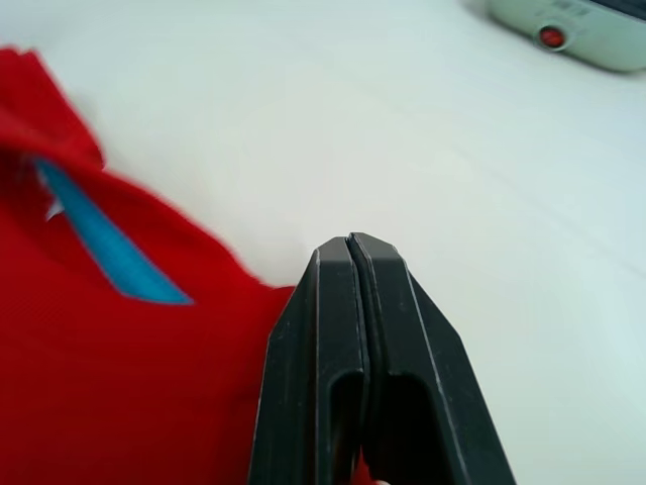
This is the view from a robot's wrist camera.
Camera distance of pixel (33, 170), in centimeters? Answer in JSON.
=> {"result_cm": 12.7}
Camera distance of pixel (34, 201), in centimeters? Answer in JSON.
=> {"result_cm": 12.5}
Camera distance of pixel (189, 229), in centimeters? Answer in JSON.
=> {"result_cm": 11.9}
